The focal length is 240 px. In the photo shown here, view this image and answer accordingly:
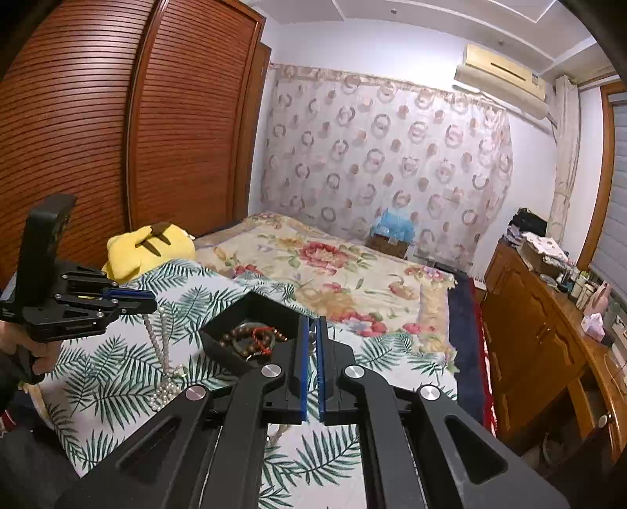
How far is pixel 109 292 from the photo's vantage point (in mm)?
175

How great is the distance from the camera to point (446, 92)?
140.8 cm

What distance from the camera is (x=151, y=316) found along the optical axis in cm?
36.9

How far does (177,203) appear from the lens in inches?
40.87

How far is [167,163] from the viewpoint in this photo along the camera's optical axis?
2.914ft

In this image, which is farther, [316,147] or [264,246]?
[316,147]

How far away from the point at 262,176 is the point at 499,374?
105.98 inches

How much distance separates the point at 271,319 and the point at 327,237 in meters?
1.167

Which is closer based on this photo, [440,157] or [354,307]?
[354,307]

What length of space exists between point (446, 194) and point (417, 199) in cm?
27.2

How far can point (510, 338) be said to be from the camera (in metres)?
1.127

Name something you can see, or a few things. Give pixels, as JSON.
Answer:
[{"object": "leaf-print bed cover", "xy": [118, 392]}]

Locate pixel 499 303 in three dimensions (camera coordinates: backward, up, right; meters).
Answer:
(-1.440, -0.305, 1.441)

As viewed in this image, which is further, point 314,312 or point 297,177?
point 297,177

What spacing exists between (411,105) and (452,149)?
0.507 metres

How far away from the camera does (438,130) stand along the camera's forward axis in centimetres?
158.9

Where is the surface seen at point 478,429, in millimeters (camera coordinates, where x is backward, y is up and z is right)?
(-45, -48, 48)

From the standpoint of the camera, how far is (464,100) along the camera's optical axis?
136.8 cm
